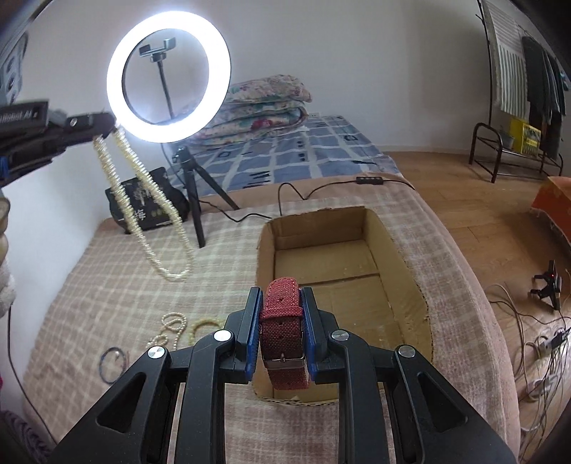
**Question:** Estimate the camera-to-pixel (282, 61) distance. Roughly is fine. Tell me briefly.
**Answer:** Pixel (282, 61) is at a depth of 112 cm.

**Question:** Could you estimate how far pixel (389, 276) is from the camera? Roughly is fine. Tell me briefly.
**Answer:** The depth of pixel (389, 276) is 26 cm.

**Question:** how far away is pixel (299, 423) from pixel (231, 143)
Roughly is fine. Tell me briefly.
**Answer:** Taking depth into account, pixel (231, 143) and pixel (299, 423) are 116 cm apart.

